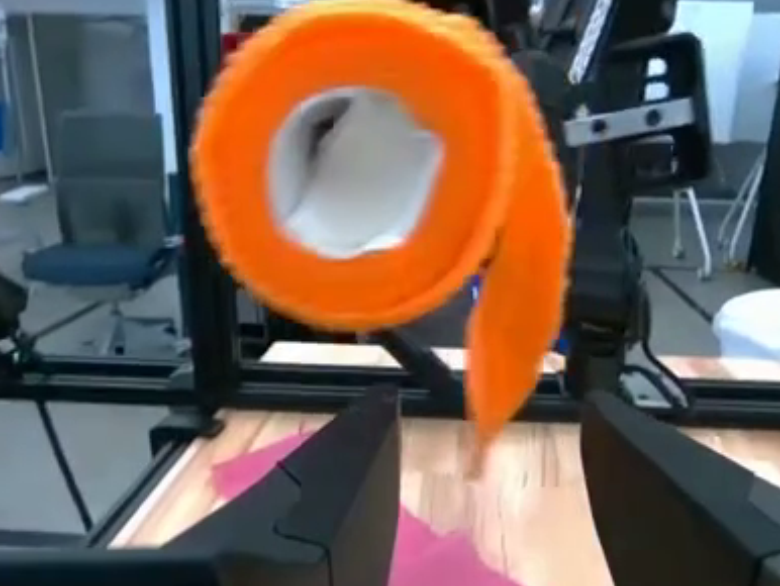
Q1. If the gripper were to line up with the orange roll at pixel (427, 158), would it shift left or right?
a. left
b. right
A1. a

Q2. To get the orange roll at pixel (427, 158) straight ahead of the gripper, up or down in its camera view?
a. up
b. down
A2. a

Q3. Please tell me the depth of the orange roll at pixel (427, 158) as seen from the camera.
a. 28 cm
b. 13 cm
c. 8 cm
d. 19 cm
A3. c

